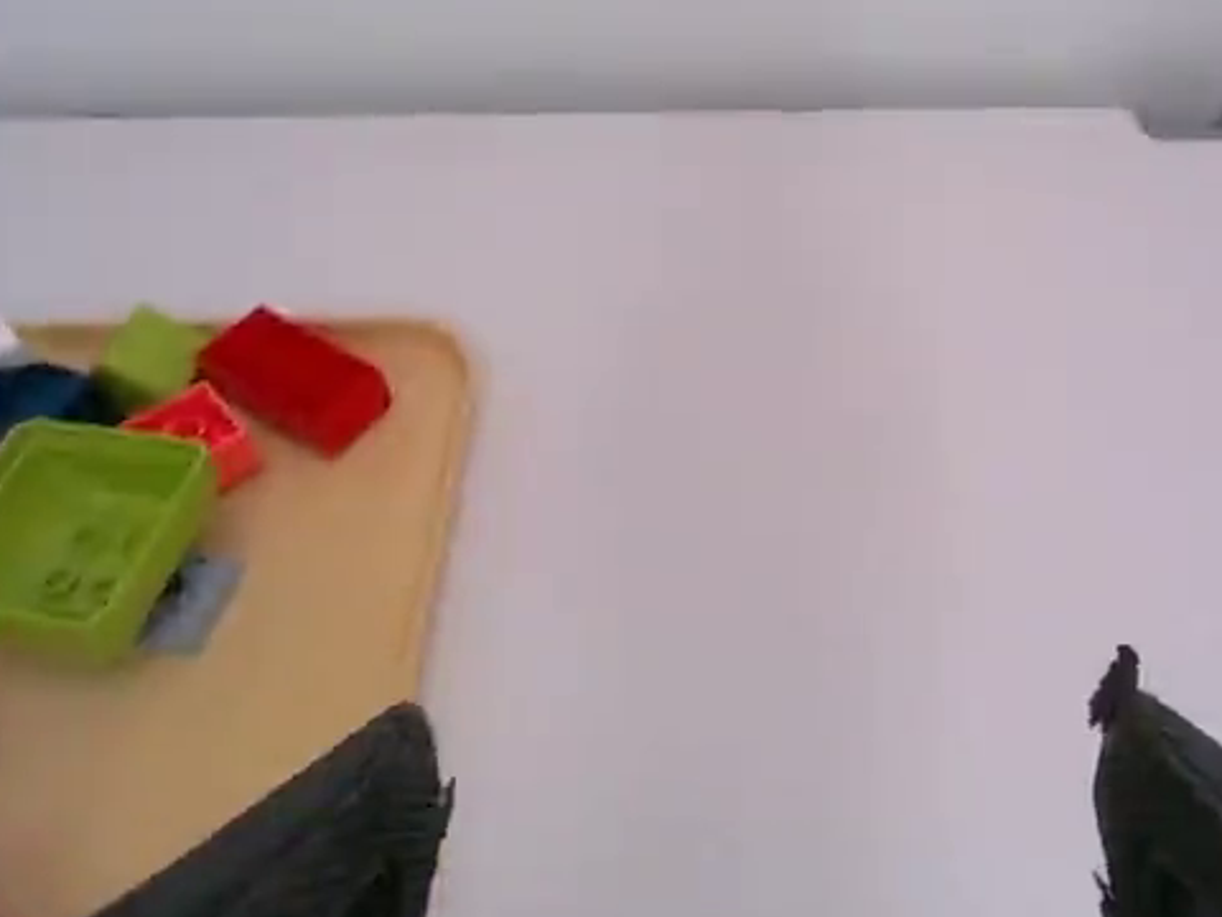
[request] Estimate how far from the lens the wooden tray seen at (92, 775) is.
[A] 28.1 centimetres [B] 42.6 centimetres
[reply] A
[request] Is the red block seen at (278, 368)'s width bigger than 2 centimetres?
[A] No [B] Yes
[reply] B
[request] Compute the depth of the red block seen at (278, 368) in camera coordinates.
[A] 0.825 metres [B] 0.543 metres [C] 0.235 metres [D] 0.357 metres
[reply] D
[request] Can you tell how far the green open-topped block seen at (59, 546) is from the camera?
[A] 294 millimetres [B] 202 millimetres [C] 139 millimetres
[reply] A
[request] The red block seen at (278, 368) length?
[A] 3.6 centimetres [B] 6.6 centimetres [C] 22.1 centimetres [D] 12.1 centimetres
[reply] B
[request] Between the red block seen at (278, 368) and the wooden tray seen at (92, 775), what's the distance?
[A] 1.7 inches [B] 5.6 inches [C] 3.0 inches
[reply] B
